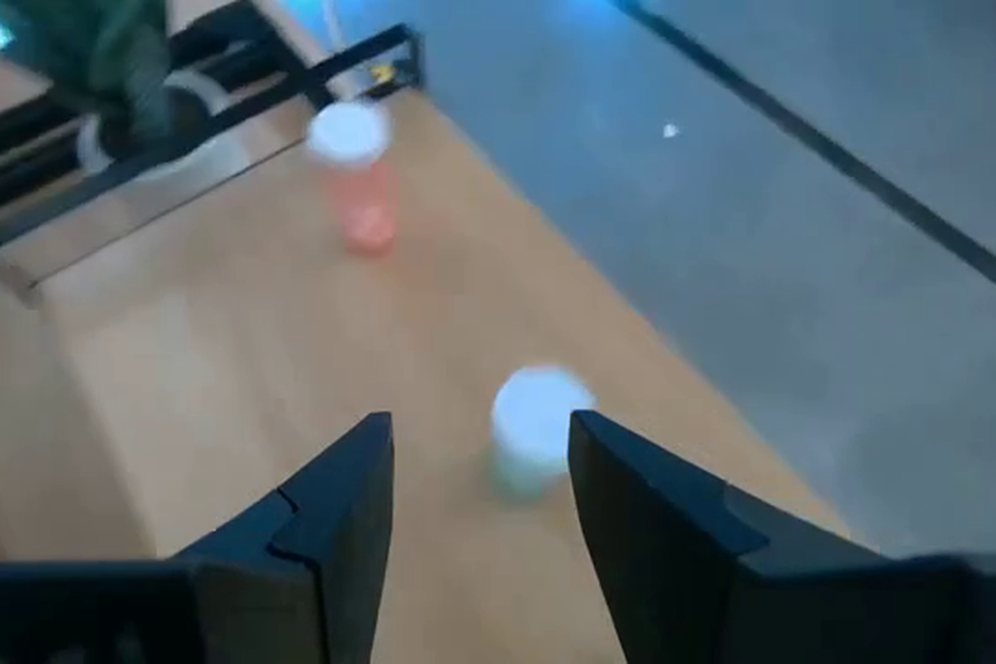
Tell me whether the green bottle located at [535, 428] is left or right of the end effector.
right
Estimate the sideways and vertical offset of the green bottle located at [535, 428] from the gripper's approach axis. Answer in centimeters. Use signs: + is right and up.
[1.5, -2.0]
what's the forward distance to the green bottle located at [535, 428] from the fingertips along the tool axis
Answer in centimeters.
3.8
